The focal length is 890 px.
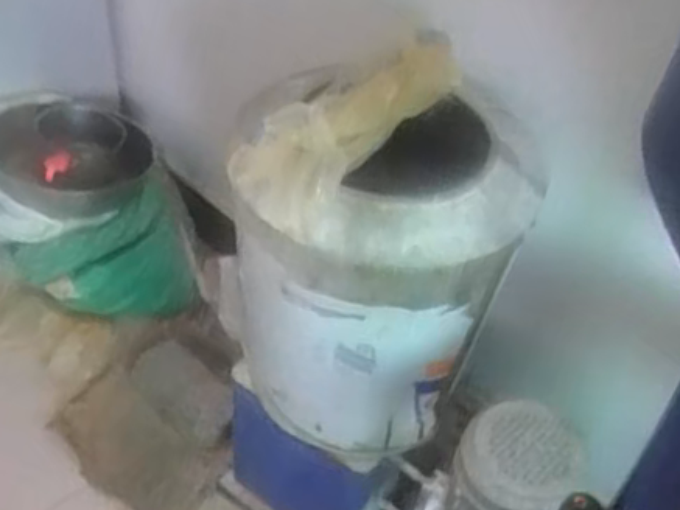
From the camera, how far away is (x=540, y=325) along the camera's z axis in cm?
135.3

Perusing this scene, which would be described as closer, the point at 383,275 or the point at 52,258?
the point at 383,275

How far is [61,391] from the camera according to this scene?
1.774m

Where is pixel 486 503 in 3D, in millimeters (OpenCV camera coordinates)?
(197, 335, 1175)

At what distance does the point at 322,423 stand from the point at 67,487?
566mm

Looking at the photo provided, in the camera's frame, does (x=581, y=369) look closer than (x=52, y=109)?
Yes

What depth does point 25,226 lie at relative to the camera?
5.750 feet

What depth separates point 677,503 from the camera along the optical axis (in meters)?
0.792

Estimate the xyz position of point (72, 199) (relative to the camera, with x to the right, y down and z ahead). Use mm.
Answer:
(-519, -103, 1742)

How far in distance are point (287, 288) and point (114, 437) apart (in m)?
0.838

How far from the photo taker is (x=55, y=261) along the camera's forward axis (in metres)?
1.757

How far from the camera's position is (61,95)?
1958mm

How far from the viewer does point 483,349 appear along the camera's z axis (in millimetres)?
1402

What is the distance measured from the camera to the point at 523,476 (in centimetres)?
114.9

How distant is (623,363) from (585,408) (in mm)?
91

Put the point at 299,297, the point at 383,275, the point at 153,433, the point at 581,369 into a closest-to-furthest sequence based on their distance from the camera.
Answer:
the point at 383,275, the point at 299,297, the point at 581,369, the point at 153,433

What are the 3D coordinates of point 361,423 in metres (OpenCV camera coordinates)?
(0.029, 0.231, 1.196)

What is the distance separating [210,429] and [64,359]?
1.325 feet

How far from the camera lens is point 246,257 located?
1056 millimetres

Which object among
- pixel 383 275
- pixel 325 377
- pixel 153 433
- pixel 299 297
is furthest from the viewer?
pixel 153 433

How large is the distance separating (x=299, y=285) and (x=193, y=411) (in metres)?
0.802

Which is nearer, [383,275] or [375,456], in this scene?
[383,275]

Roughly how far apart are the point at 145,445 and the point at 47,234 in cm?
45.5
